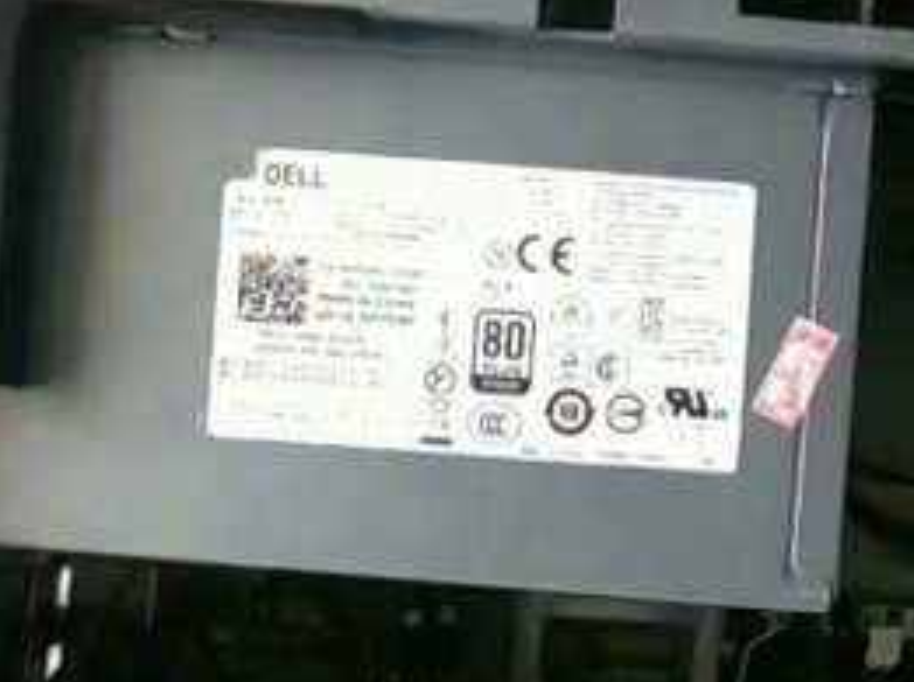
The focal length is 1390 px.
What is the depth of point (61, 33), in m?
0.200
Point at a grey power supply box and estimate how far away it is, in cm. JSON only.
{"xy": [481, 316], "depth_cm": 20.3}
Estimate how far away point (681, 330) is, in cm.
20.3
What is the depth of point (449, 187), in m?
0.203
